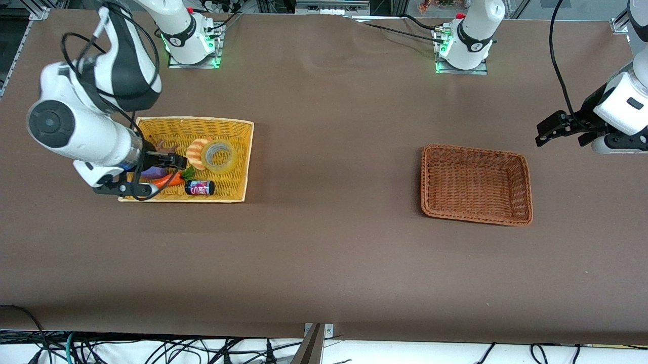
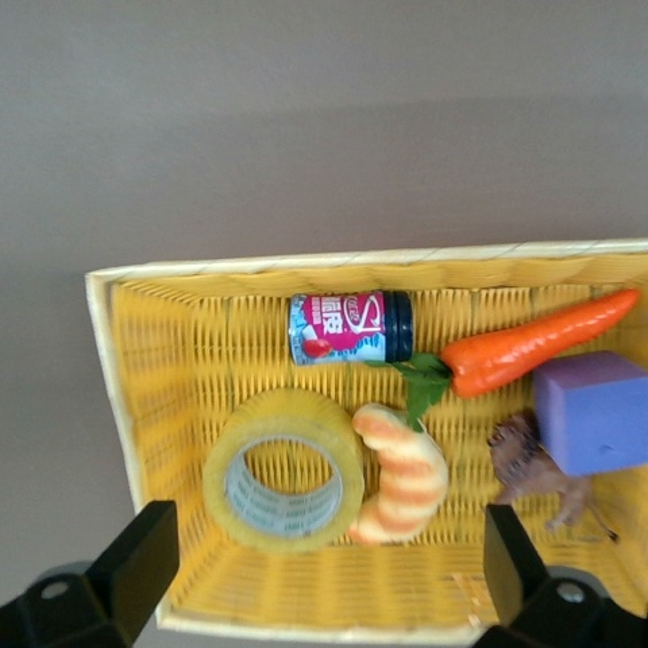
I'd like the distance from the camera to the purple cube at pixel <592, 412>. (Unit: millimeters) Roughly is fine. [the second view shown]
336 mm
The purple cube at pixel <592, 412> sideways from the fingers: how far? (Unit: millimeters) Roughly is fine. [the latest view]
Right 155 mm
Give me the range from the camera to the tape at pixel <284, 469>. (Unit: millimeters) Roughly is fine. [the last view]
415 mm
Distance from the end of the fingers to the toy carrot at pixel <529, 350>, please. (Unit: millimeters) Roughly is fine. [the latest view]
226 mm
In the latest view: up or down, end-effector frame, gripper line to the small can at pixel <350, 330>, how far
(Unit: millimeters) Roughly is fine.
Up 38 mm
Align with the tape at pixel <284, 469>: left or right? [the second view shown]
Left
